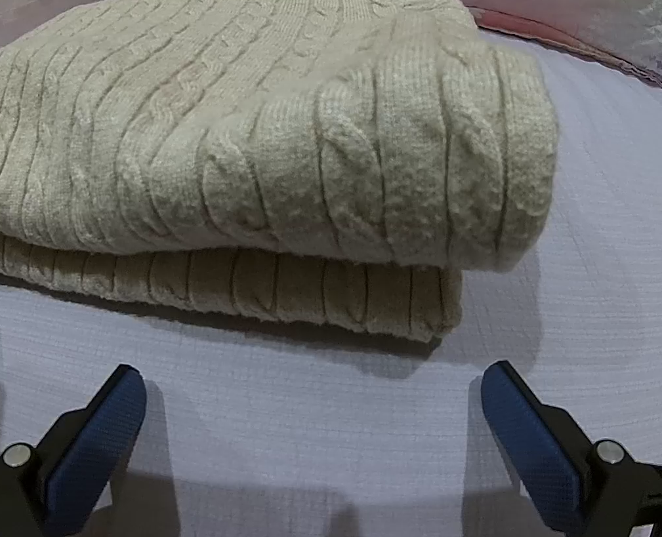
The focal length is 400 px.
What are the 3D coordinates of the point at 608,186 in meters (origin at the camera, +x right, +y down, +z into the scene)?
(0.139, -0.040, 0.165)

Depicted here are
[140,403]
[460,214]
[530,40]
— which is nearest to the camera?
[460,214]

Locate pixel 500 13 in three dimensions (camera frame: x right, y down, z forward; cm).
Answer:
(13.1, -19.1, 24.2)

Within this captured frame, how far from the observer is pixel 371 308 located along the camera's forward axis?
0.11 meters

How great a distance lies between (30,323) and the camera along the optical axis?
11.9 cm

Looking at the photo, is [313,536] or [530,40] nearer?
[313,536]

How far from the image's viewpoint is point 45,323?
4.71 inches

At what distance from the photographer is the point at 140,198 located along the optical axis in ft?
0.29

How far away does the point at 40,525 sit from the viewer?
43 millimetres

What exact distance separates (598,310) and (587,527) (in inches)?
4.14

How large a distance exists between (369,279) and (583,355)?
0.08 metres

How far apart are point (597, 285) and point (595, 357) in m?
0.03

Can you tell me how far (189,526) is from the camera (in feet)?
0.29

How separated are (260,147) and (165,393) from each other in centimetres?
7.8

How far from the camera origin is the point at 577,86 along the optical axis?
8.62 inches

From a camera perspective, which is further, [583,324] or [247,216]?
[583,324]

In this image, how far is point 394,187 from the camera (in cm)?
7.5

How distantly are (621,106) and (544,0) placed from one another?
9.9 centimetres

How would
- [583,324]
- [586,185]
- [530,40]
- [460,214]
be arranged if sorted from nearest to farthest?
1. [460,214]
2. [583,324]
3. [586,185]
4. [530,40]

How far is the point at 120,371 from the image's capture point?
3.79 inches

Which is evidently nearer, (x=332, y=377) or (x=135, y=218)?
(x=135, y=218)

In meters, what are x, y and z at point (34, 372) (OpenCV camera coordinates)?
(-0.102, 0.037, 0.110)

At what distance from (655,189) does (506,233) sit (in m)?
0.18
